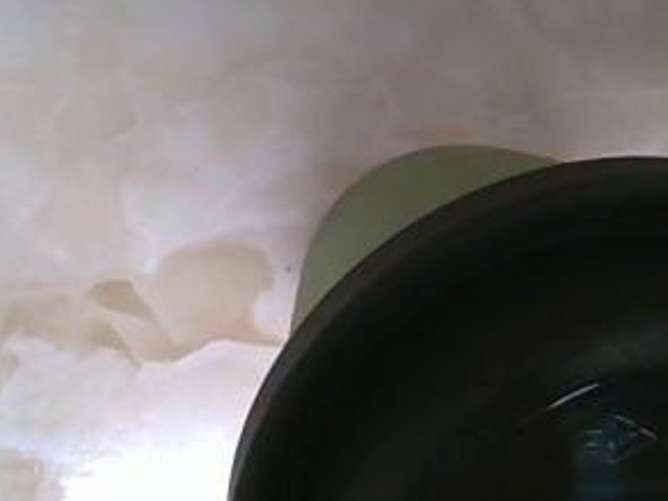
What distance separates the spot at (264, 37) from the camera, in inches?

About 7 inches.

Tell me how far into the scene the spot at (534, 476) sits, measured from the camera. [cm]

About 8 centimeters.

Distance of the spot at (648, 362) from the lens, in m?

About 0.08 meters.

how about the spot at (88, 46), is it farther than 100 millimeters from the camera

Yes.

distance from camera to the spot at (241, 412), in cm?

About 21 centimeters.

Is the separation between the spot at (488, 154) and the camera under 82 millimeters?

No.

